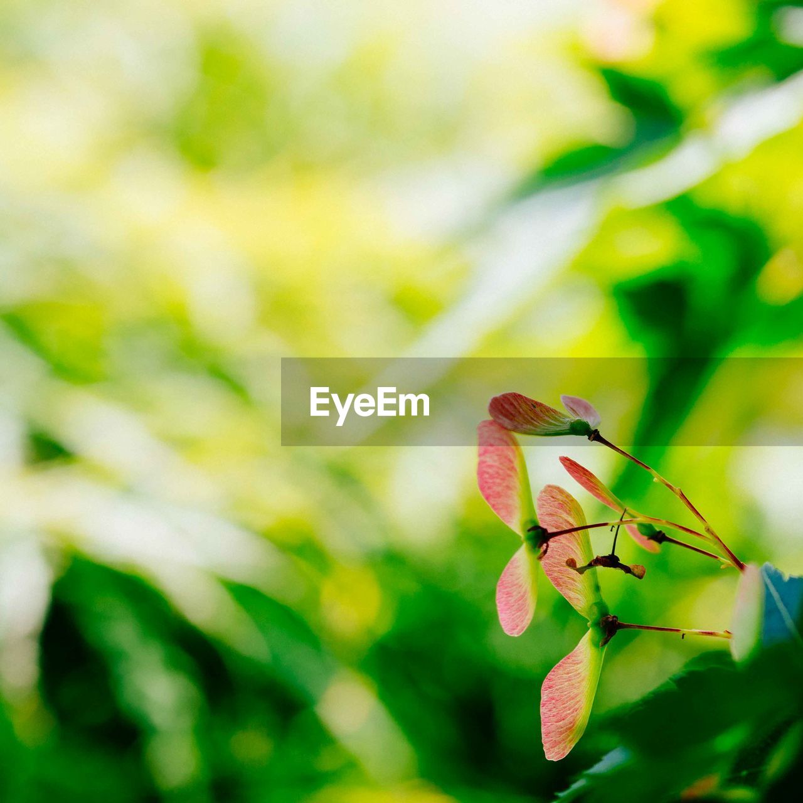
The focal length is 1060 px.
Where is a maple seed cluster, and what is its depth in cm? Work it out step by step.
Position in the image: (570, 550)
Endpoints: (541, 402), (573, 746)
Size in pixels = √((573 - 541)² + (746 - 402)²) = 345 px
Physical size ≈ 3.7 cm
Depth = focal length · physical size / size in pixels = 1060 · 3.7 / 345 = 11.4 cm
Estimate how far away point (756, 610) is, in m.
0.091
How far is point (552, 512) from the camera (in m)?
0.117
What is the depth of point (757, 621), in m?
0.090
